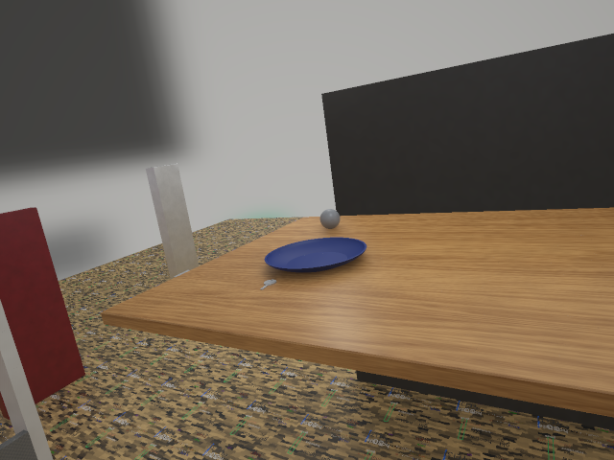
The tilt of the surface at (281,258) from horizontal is 25°.
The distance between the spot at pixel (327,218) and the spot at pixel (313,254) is 26.0 centimetres.
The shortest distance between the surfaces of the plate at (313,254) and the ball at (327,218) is 19.0 centimetres.
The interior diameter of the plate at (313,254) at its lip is 24.3 centimetres.
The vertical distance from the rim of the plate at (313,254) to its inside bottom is 2.6 centimetres.
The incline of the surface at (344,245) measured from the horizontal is 27°.
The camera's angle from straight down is 77°.
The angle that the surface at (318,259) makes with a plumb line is 90°.
